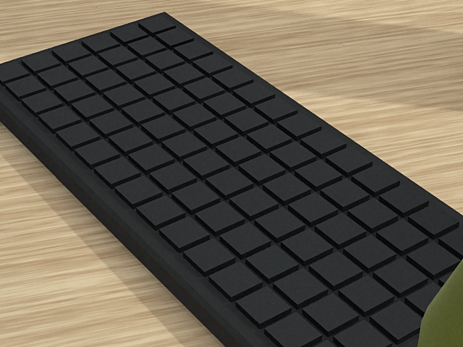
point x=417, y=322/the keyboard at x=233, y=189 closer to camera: Point x=417, y=322.
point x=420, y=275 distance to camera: 17.0 inches.
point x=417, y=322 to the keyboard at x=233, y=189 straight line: 4.5 inches.
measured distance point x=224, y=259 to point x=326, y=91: 6.9 inches.
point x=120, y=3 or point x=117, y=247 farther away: Point x=120, y=3.
